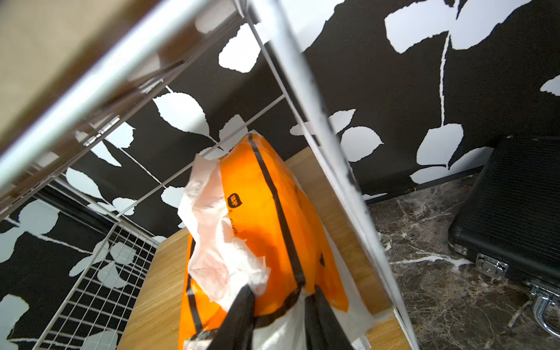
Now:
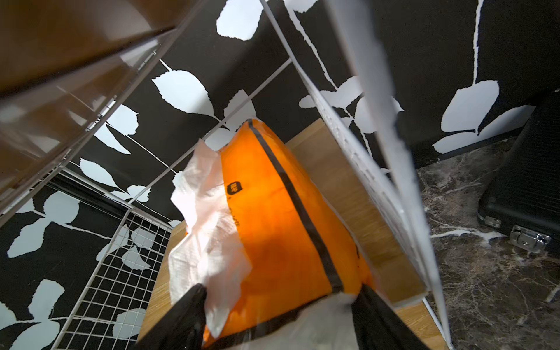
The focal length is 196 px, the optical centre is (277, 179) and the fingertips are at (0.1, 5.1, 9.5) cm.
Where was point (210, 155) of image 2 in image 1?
[208, 167]
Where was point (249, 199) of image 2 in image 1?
[246, 211]
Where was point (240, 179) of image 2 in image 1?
[237, 191]
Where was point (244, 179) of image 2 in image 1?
[241, 192]
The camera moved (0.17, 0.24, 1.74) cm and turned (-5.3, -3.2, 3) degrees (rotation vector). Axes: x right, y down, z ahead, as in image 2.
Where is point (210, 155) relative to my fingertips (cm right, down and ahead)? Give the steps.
Match in image 1: (208, 167)
Lens distortion: small
With the camera's turn undone = (208, 167) rotated by (5.3, 3.2, -3) degrees = (219, 152)
Parallax in x = 219 - 210 = 9 px, too small to triangulate
Estimated depth ≈ 17.1 cm
Right of the camera = (x - centre x) · depth / focal length = (210 - 277) · 17.1 / 196 = -5.8 cm
Down from the camera = (y - centre y) · depth / focal length = (155 - 179) · 17.1 / 196 = -2.1 cm
From the fingertips = (right, down, depth) - fingertips = (-5.8, -2.1, 17.1) - (0.1, 5.1, 9.5) = (-5.9, -7.2, 7.6) cm
Would the fingertips close on that exact spot? no
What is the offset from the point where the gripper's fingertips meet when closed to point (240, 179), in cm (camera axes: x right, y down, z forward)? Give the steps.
Match in image 1: (237, 191)
Lens distortion: small
With the camera's turn undone = (237, 191) rotated by (5.3, 3.2, -3) degrees = (249, 175)
Parallax in x = 249 - 240 = 9 px, too small to triangulate
Estimated depth ≈ 14.3 cm
Right of the camera = (x - centre x) · depth / focal length = (240 - 277) · 14.3 / 196 = -2.7 cm
Down from the camera = (y - centre y) · depth / focal length = (179 - 179) · 14.3 / 196 = 0.0 cm
From the fingertips = (right, down, depth) - fingertips = (-2.7, 0.0, 14.3) - (0.1, 5.1, 9.5) = (-2.8, -5.1, 4.8) cm
Would the fingertips close on that exact spot? no
